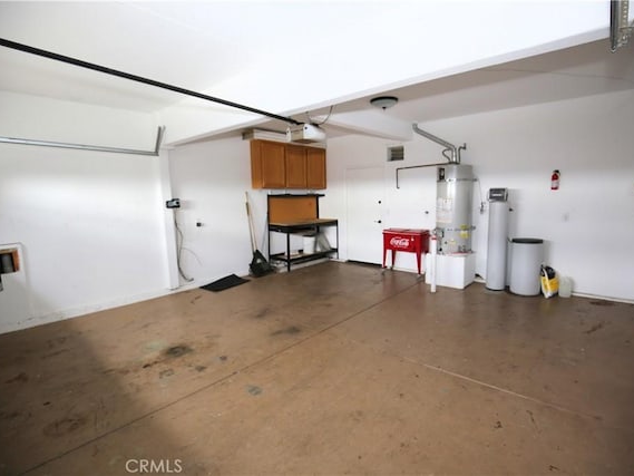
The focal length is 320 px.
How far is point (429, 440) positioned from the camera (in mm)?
1917

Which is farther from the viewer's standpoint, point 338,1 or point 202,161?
point 202,161

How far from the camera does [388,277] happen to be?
5644 mm

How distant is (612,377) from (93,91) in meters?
5.61

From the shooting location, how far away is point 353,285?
5172mm

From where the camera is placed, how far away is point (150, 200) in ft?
15.8

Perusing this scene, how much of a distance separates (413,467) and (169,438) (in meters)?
1.47

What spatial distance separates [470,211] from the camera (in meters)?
5.05

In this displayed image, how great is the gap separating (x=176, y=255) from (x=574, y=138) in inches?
231

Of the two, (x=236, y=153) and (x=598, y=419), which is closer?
(x=598, y=419)

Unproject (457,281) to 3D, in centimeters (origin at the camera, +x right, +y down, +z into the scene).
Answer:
(214, 66, 486)

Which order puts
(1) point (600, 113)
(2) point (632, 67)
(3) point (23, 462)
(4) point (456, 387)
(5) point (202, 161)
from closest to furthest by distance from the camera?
1. (3) point (23, 462)
2. (4) point (456, 387)
3. (2) point (632, 67)
4. (1) point (600, 113)
5. (5) point (202, 161)

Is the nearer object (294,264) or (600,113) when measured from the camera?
(600,113)

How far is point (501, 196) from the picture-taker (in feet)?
14.9

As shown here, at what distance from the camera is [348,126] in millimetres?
4160

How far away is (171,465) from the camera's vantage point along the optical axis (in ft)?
6.04

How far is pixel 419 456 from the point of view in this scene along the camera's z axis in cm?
181

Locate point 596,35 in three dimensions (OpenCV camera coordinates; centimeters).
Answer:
(138, -100, 155)

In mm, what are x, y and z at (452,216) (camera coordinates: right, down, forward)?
(2083, -321, 4878)

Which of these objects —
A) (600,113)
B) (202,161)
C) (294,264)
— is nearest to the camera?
(600,113)

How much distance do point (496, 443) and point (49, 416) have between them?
2938mm

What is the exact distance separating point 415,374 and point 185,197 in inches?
167

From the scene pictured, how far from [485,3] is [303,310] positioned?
136 inches
